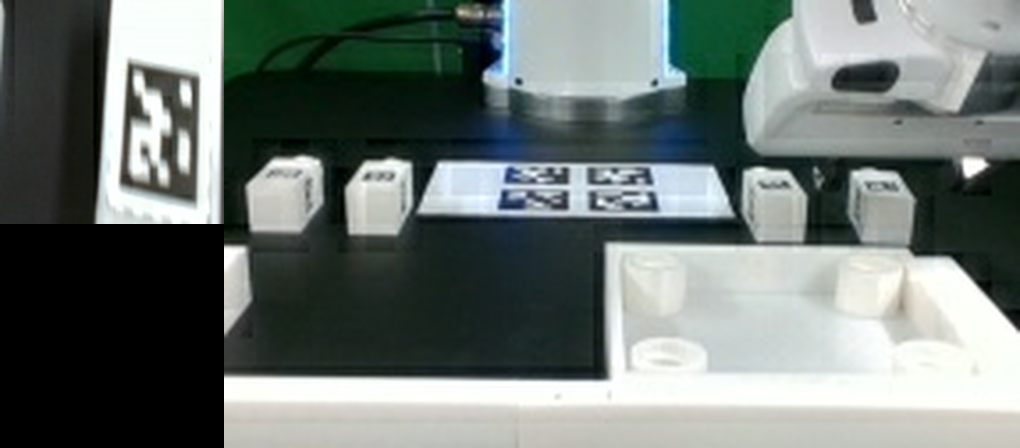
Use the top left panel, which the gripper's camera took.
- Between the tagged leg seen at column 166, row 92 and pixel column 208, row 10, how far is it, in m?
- 0.018 m.
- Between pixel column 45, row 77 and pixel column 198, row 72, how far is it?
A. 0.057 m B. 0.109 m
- A
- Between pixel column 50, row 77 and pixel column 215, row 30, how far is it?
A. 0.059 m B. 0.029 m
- A
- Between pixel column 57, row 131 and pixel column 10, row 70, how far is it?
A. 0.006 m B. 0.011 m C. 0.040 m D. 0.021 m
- D
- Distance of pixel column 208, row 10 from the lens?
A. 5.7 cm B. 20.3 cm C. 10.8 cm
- C
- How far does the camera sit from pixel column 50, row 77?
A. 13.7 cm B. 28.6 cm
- A
